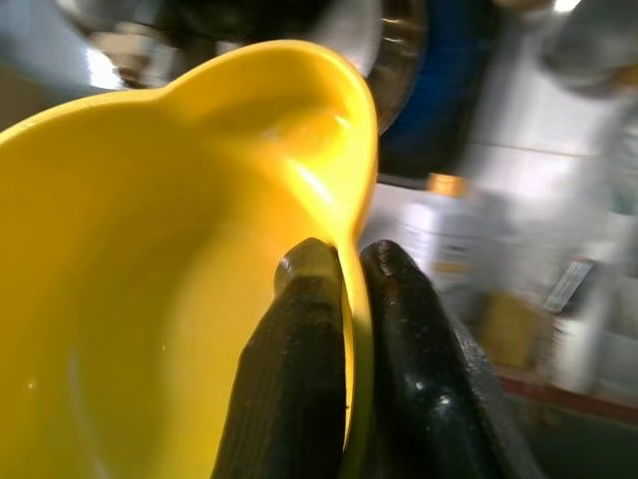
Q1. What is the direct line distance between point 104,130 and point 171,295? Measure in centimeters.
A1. 5.5 cm

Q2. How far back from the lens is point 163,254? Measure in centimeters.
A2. It's 12.8 cm away.

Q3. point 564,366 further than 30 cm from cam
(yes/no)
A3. Yes.

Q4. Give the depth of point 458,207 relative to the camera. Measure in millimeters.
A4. About 454 mm from the camera.

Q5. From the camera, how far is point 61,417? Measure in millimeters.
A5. It's 116 mm away.

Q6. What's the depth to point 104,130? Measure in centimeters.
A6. About 9.8 cm.

